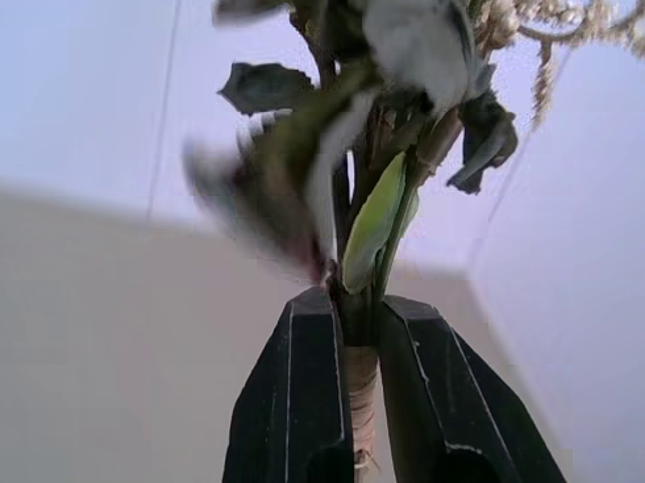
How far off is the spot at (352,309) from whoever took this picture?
approx. 9.3 cm
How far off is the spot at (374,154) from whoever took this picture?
approx. 8.7 cm
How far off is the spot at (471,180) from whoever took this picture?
approx. 10.6 cm
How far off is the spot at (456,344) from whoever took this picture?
approx. 7.6 cm
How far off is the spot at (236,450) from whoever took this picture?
approx. 6.1 cm
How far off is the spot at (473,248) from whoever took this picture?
approx. 70.2 cm
